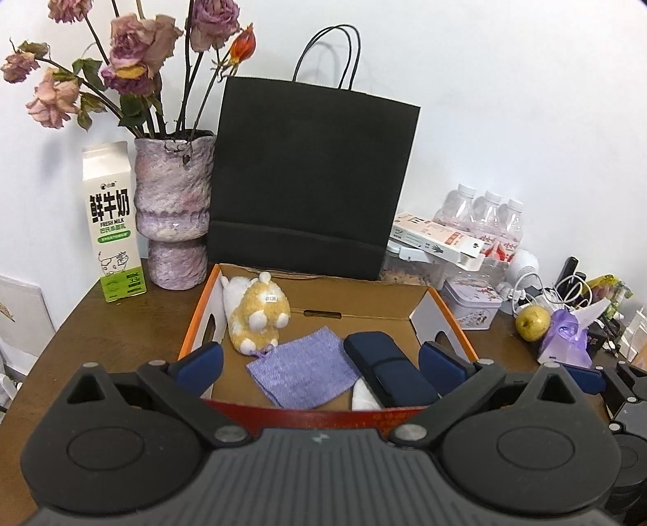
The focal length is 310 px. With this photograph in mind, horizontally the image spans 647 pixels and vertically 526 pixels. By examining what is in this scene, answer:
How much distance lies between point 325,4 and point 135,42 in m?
0.309

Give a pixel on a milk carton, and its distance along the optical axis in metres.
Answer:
[113, 224], 0.351 metres

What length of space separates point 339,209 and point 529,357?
42.7cm

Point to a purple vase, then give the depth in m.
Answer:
(172, 216), 0.385 m

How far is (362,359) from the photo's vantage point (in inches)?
13.85

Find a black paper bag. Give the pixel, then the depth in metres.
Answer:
[310,179], 0.388 metres

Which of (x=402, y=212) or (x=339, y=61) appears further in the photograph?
(x=402, y=212)

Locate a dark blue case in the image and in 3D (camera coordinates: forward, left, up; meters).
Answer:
(388,374), at (0.325, -0.074, -0.125)

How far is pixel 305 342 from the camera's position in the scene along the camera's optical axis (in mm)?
398

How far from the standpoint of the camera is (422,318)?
0.461 m

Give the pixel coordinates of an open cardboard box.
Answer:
(364, 317)

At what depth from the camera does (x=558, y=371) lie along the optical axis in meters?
0.075

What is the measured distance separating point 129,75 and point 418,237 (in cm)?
42.8

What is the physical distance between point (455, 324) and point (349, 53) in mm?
434

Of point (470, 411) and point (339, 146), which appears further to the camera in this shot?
point (339, 146)

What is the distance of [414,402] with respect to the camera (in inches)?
11.42

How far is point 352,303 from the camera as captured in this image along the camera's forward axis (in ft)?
1.531

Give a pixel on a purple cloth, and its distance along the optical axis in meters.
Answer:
[302, 372], 0.352 meters

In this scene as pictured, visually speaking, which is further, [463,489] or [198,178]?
[198,178]

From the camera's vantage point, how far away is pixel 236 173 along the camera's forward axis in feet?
1.249

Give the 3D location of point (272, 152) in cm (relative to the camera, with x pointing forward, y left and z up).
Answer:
(37.1, 6.4, 14.1)

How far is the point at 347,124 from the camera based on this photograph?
355mm

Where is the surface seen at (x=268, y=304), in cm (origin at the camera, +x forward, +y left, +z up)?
(32.3, 5.9, -4.5)
